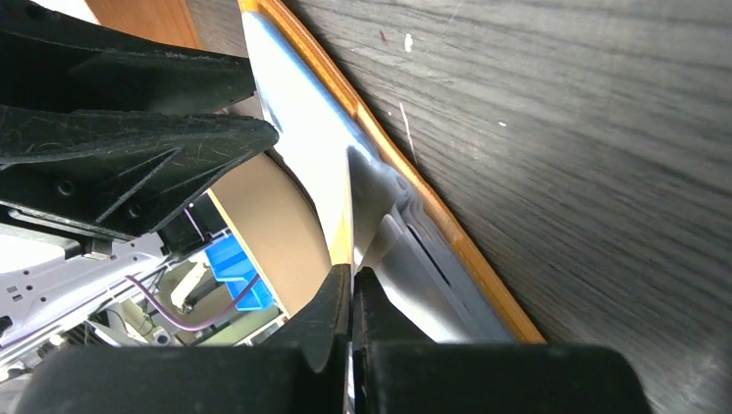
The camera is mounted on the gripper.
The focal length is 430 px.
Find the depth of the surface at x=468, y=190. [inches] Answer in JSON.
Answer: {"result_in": 3.7}
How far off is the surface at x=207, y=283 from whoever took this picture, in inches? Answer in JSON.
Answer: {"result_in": 59.1}
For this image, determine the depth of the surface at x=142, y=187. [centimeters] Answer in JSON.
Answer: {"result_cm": 17.6}
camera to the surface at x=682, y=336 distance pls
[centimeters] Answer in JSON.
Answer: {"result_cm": 6.4}
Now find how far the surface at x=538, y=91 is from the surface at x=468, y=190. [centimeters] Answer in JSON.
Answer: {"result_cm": 3.4}
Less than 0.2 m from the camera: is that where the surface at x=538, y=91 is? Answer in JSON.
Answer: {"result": true}
